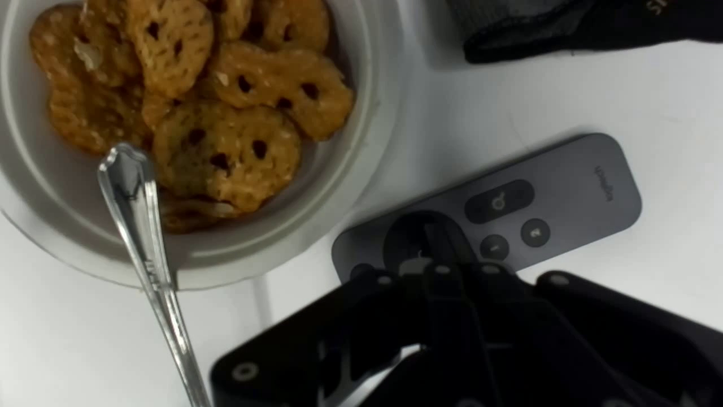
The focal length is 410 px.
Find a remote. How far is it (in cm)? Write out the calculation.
Pixel: (574, 194)
Opposite edges: (342, 282), (630, 170)
Size in the image = √((630 − 342)² + (282 − 170)²) = 309 px
True size ≈ 14.1 cm
Depth = focal length × true size ÷ size in the image = 410 × 14.1 ÷ 309 = 18.7 cm
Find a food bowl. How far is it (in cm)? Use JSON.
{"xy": [361, 169], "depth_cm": 13.8}
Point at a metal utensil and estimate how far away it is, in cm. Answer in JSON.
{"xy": [150, 247], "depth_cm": 13.5}
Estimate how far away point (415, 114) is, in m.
0.194
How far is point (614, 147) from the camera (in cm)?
18.7
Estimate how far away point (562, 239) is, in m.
0.189
